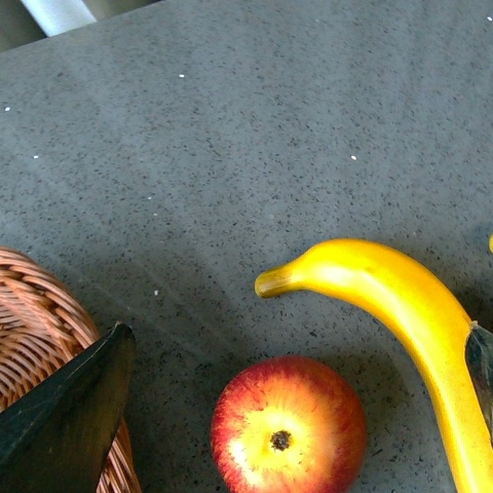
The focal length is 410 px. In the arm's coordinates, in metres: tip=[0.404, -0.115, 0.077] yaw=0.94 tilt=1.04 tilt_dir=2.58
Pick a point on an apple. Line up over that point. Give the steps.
Apple: at (288, 421)
Where the gripper would land: (301, 399)
Offset right in the picture ≈ -0.006 m
Offset up in the picture ≈ -0.008 m
Picture right, in the arm's axes = (cos(yaw), sin(yaw)) = (cos(0.94), sin(0.94)) = (0.590, 0.808)
Picture up, in the arm's axes = (-sin(yaw), cos(yaw)) = (-0.808, 0.590)
Move = offset right × picture right + offset up × picture up = -0.006 × (0.590, 0.808) + (-0.008) × (-0.808, 0.590) = (0.003, -0.010) m
Goal = tip + move = (0.404, -0.115) + (0.003, -0.010) = (0.407, -0.125) m
Length of the move = √(0.003² + (-0.010)²) = 0.010 m
Already lined up (within 0.02 m)? 0.010 < 0.02, so yes
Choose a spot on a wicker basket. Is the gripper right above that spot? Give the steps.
Wicker basket: at (7, 324)
Where the gripper would land: (301, 399)
Offset right in the picture ≈ -0.187 m
Offset up in the picture ≈ 0.056 m
Picture right, in the arm's axes = (cos(yaw), sin(yaw)) = (cos(0.94), sin(0.94)) = (0.590, 0.808)
Picture up, in the arm's axes = (-sin(yaw), cos(yaw)) = (-0.808, 0.590)
Move = offset right × picture right + offset up × picture up = -0.187 × (0.590, 0.808) + 0.056 × (-0.808, 0.590) = (-0.156, -0.118) m
Goal = tip + move = (0.404, -0.115) + (-0.156, -0.118) = (0.248, -0.233) m
Length of the move = √((-0.156)² + (-0.118)²) = 0.196 m
Lined up (within 0.02 m)? 0.196 ≥ 0.02, so no
